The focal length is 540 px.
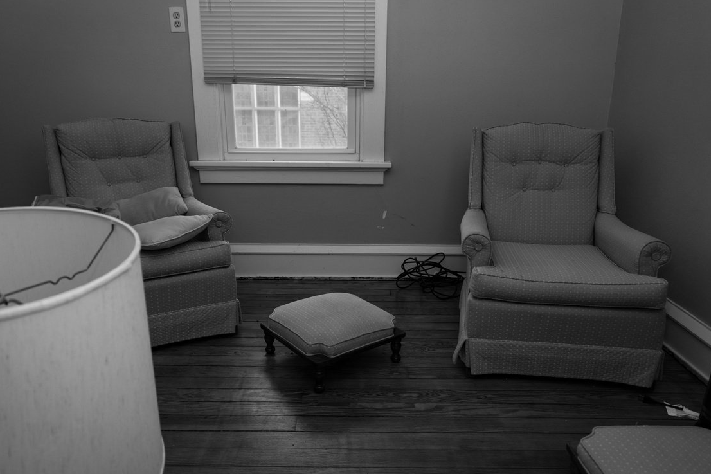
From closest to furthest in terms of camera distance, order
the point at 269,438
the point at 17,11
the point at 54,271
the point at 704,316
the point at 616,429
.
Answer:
1. the point at 54,271
2. the point at 616,429
3. the point at 269,438
4. the point at 704,316
5. the point at 17,11

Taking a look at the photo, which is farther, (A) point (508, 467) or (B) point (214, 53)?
(B) point (214, 53)

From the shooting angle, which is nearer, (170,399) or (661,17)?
(170,399)

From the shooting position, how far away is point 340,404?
208cm

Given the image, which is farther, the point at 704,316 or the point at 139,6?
the point at 139,6

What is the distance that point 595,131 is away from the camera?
2.80 metres

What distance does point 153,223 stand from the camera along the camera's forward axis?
246cm

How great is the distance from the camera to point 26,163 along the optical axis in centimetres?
321

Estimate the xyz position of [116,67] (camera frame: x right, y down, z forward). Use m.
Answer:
(-1.38, -0.98, 3.10)

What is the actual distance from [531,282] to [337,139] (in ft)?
5.25

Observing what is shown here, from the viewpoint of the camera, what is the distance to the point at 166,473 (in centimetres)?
172

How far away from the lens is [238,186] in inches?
130

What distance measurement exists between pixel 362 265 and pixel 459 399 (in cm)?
143

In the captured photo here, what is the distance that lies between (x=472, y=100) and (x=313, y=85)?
941 mm

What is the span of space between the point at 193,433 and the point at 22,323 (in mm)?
1625

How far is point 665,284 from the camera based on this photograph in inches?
81.8

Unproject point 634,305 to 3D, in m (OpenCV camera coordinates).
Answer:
(1.08, 0.27, 2.11)

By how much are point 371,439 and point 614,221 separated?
1.59m

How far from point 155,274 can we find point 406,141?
165 centimetres

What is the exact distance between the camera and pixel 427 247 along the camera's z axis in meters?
3.42

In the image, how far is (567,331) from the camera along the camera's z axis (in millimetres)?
2181

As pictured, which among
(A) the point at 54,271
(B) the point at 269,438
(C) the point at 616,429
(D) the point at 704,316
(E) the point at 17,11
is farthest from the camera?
(E) the point at 17,11

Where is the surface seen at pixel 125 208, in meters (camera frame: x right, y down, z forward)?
(-1.14, -0.14, 2.65)
